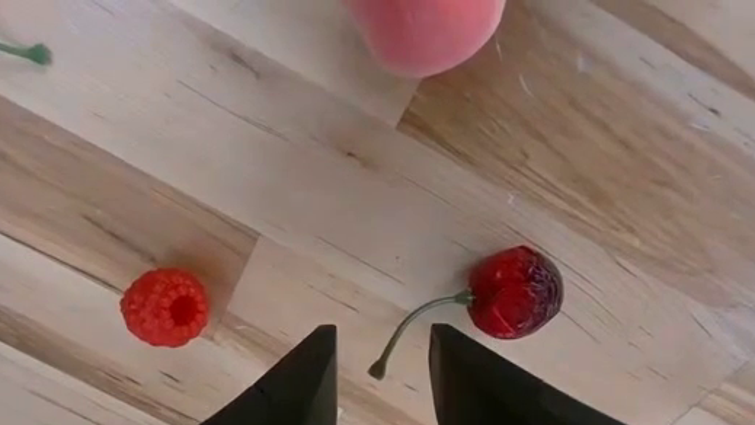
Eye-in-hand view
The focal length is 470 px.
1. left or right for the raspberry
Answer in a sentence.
For the raspberry, it's left.
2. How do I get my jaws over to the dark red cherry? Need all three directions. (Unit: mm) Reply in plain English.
33 mm right, 5 mm up and 16 mm forward from the fingertips.
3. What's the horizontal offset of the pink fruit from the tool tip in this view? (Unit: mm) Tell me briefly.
Estimate: 4 mm right.
